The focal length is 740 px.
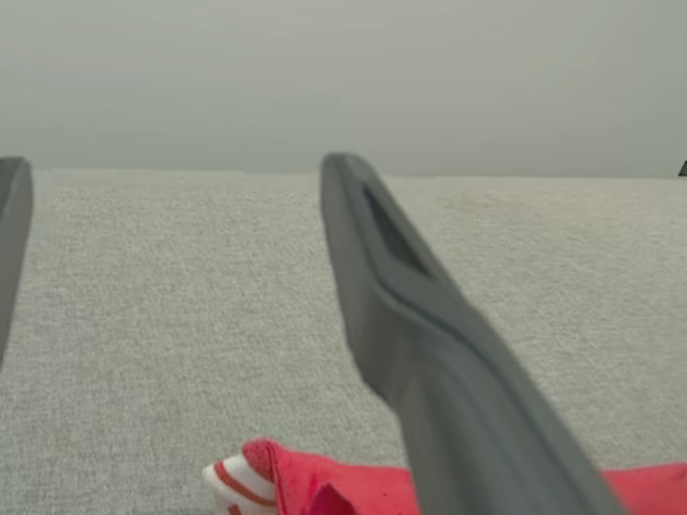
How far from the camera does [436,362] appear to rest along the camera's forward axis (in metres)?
0.08

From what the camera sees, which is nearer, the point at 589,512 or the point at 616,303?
the point at 589,512

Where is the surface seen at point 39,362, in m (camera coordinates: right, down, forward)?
(-0.124, 0.045, 0.297)

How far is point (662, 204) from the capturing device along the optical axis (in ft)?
2.09

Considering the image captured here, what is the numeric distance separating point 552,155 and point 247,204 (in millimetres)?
505

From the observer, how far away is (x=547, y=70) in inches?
31.62

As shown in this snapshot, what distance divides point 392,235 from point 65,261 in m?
0.30

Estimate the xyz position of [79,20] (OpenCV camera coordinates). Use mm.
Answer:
(-229, -209, 606)

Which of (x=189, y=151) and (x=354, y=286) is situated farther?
(x=189, y=151)

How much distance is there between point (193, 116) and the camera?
0.70m

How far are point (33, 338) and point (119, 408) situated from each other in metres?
0.05

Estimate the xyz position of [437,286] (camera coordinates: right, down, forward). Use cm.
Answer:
(1.0, 0.3, 8.9)

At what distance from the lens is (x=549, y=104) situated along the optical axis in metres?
0.83

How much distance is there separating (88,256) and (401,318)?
1.019 feet

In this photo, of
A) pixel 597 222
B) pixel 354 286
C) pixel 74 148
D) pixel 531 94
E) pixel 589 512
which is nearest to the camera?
pixel 589 512

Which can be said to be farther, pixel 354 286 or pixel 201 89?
pixel 201 89

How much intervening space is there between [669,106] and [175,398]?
2.449 ft

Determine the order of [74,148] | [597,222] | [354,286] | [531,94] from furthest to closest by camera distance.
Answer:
[531,94]
[74,148]
[597,222]
[354,286]

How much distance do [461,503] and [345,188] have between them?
4.2 centimetres

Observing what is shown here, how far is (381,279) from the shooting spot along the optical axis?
0.09 m

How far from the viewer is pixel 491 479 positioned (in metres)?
0.07

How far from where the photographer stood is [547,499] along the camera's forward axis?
2.79 inches

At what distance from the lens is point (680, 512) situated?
30.7cm
